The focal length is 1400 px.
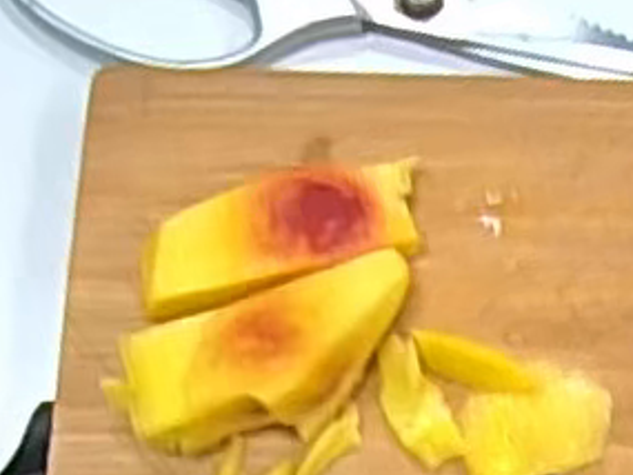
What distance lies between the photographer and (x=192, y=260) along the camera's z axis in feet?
1.11

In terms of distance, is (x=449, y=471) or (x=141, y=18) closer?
(x=449, y=471)

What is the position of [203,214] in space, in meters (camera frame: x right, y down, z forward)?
(-0.027, -0.006, 0.342)

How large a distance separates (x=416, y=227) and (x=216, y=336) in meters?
0.06

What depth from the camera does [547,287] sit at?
35.5 cm

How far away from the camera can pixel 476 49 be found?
390 millimetres

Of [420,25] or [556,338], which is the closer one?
[556,338]

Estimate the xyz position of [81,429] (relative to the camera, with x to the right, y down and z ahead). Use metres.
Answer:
(-0.058, 0.047, 0.351)

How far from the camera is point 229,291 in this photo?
13.35 inches

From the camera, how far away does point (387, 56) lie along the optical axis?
0.39 m

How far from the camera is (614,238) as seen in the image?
1.172 feet

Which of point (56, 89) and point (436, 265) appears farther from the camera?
point (56, 89)

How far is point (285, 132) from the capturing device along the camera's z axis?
373 millimetres

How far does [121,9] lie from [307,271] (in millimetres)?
109

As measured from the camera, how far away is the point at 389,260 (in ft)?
1.10

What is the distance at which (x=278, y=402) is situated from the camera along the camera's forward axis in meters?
0.33

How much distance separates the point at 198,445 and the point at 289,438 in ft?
0.07

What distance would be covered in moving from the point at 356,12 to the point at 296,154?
5.0 cm

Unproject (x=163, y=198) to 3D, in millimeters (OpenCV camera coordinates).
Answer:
(-40, -10, 370)

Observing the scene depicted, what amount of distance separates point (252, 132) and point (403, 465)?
9.7 cm

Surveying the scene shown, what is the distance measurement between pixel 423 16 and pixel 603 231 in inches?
3.19
